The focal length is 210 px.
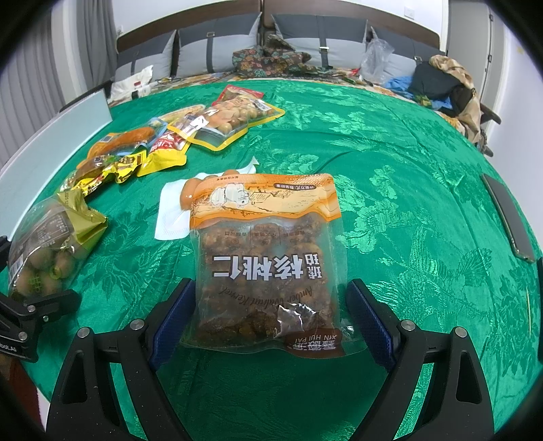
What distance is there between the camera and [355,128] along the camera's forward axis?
0.849ft

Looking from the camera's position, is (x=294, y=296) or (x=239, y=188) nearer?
(x=294, y=296)

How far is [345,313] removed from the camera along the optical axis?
101mm

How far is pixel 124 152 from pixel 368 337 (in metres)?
0.334

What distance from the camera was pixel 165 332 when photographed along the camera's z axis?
0.067 meters

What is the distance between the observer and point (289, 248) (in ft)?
0.370

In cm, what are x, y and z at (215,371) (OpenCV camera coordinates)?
(-2.8, 7.6, 8.6)

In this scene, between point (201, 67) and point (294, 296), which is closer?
point (294, 296)

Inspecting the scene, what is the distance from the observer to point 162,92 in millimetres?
495

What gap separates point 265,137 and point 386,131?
0.191 m

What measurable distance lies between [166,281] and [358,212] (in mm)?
148

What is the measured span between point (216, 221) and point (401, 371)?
12.0cm

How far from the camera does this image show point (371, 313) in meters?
0.076

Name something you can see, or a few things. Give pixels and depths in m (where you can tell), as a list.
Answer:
- orange-topped walnut bag (268,244): 0.114 m
- dark phone (509,217)

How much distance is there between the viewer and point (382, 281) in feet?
0.381

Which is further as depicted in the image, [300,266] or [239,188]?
[239,188]

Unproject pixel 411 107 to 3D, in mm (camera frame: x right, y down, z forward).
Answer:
(374, -307, 388)

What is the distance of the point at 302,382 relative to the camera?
0.082 metres
